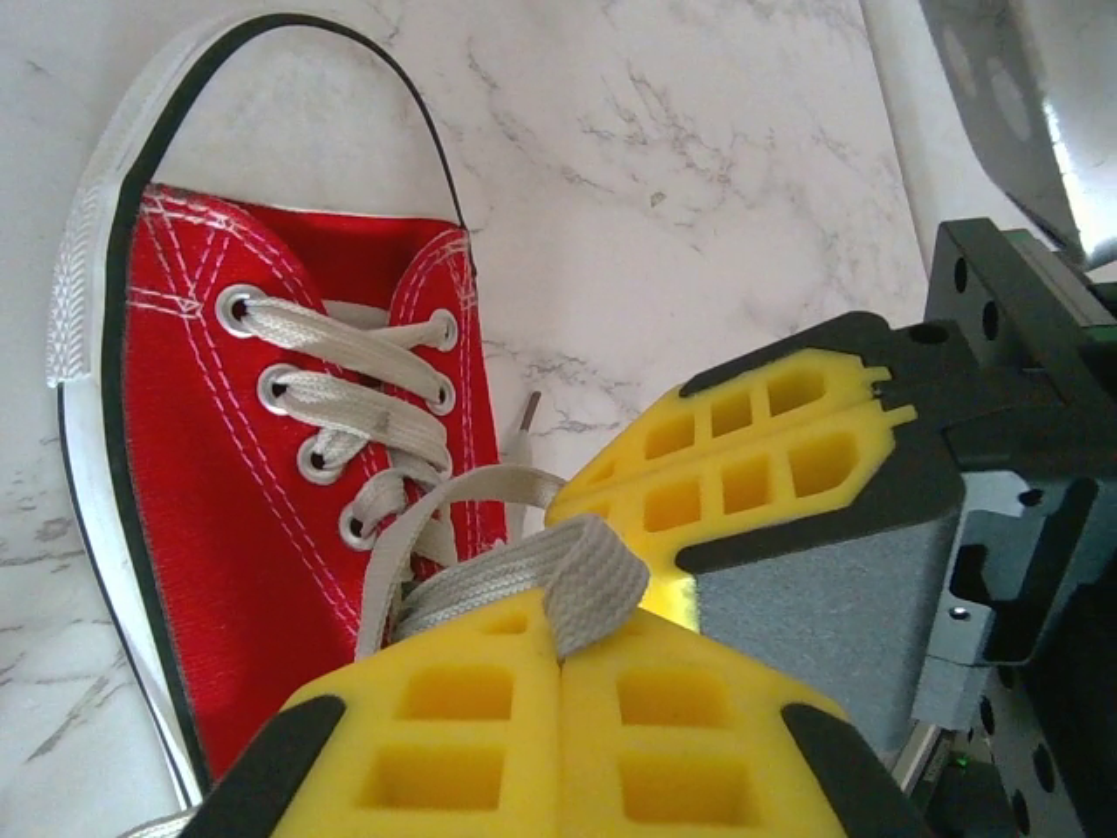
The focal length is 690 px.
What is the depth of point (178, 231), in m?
0.12
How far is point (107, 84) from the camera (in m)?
0.15
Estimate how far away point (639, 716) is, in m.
0.07
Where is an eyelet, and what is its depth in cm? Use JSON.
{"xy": [231, 301], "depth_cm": 12.8}
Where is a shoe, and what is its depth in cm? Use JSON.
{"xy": [266, 362], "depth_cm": 13.1}
